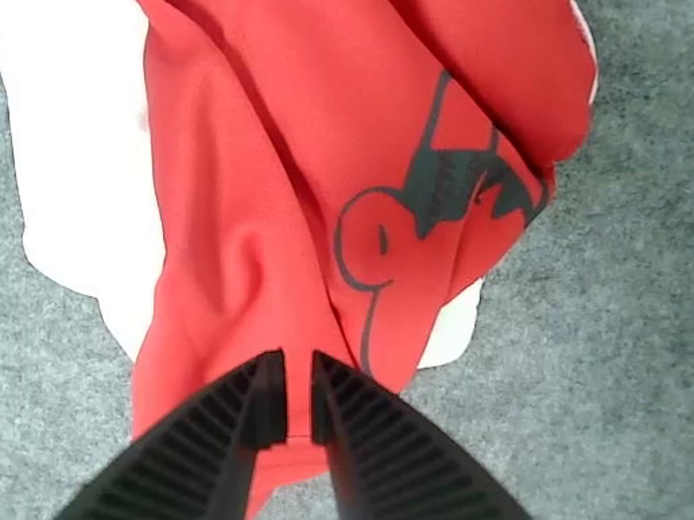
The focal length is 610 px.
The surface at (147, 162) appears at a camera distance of 17.3 centimetres.
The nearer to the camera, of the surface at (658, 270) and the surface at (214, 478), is the surface at (214, 478).
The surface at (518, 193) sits 18.2 centimetres from the camera.
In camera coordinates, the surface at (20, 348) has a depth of 25.1 centimetres.
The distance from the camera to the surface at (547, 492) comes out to 25.2 centimetres.
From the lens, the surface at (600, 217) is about 23.3 centimetres away.
